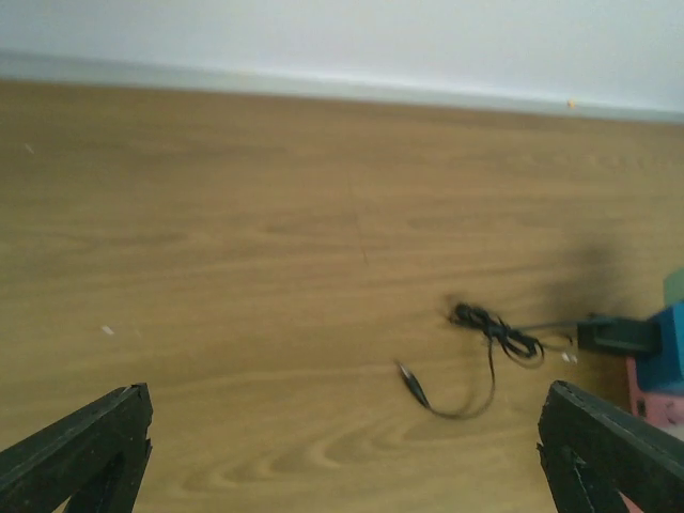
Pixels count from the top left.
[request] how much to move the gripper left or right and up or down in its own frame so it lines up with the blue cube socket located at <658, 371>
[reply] Move 24.4 cm to the right and 14.2 cm down.
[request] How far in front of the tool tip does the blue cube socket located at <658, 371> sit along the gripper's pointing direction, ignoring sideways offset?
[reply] Still 18.0 cm.
